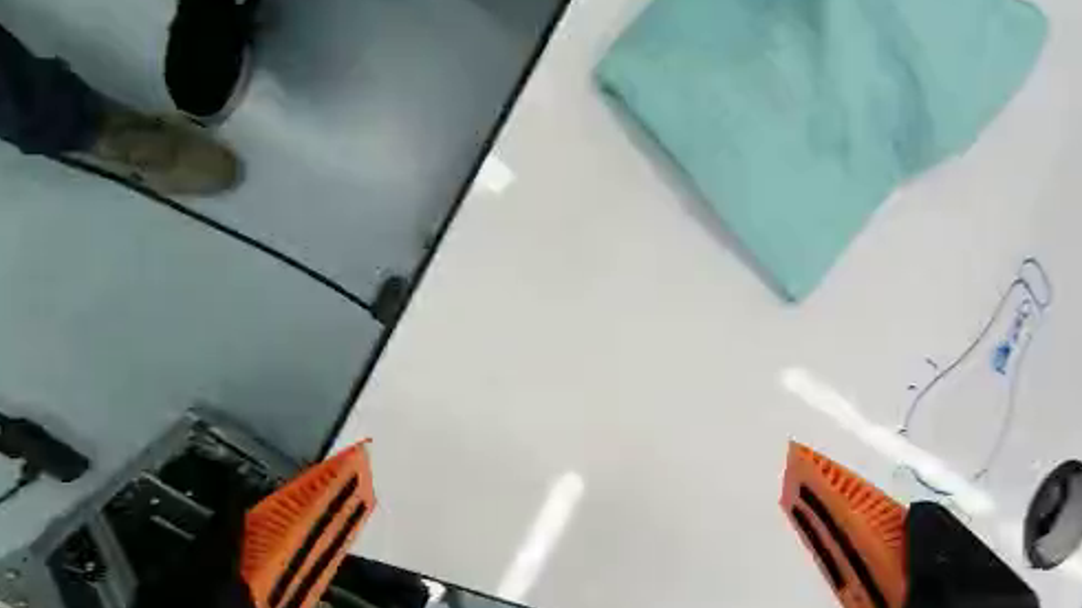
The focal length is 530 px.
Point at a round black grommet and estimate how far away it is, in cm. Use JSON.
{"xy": [1058, 512], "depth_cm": 39.1}
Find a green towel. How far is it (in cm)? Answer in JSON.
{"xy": [836, 23], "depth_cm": 23.6}
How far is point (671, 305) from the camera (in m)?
0.259
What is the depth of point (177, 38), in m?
0.745
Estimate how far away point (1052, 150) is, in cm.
34.3
